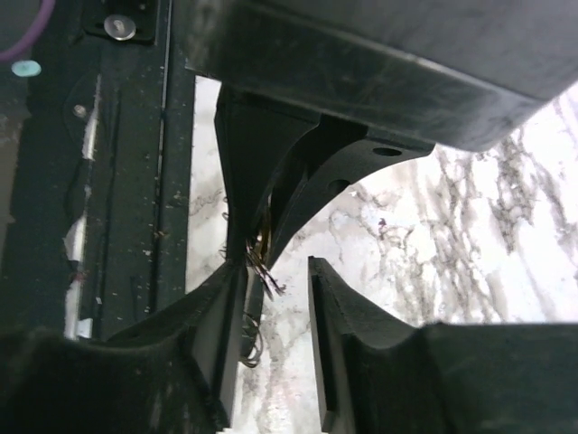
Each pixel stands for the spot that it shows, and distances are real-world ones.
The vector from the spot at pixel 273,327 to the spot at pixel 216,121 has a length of 23.6 cm.
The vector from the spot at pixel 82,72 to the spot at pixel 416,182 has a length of 37.9 cm.
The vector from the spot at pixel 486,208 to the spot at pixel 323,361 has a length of 41.6 cm.
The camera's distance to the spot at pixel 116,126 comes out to 35.3 cm.
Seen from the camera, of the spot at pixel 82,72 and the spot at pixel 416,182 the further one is the spot at pixel 416,182.
